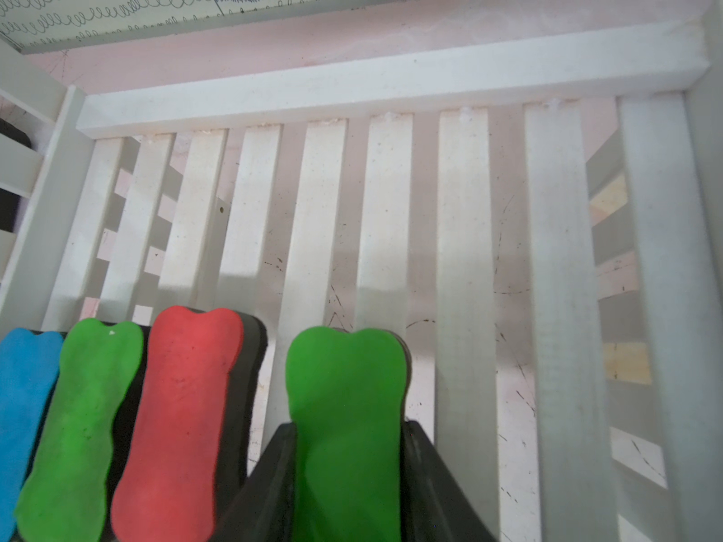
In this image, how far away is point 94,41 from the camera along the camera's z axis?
406mm

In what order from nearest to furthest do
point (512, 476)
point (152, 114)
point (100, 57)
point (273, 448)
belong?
point (273, 448) < point (152, 114) < point (512, 476) < point (100, 57)

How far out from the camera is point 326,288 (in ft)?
0.386

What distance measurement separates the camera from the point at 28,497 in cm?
10.0

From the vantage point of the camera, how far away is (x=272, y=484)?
0.225 ft

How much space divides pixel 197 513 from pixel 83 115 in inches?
7.46

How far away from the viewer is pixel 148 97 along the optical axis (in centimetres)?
14.8

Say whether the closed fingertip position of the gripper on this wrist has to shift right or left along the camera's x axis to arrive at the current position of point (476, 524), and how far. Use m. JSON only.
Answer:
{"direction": "right", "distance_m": 0.027}

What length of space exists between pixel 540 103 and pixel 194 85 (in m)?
0.156

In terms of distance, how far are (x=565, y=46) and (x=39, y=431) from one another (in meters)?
0.237

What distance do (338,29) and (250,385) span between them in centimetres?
35.1

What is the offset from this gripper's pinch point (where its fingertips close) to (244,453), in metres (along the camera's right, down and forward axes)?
(-0.035, 0.008, 0.005)

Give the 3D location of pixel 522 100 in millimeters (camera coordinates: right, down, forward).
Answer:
(62, -62, 120)

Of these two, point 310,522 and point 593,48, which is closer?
point 310,522

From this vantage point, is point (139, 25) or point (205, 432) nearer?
point (205, 432)

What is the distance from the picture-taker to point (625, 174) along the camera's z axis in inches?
4.38

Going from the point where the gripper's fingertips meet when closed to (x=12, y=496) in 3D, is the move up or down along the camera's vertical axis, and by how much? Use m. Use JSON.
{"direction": "down", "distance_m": 0.027}

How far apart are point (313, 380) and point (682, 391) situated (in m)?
0.108

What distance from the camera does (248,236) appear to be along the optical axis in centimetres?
13.1

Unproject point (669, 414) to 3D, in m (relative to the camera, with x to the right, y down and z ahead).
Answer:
(0.089, 0.039, 0.094)

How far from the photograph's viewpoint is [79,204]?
0.505ft

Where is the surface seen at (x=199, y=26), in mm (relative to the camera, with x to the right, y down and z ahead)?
(-208, -292, 372)

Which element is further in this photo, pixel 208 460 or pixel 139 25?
pixel 139 25

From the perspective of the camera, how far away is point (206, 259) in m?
0.136

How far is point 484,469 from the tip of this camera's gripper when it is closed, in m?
0.043

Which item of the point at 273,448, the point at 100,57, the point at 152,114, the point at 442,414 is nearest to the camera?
the point at 273,448

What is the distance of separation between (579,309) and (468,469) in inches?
2.35
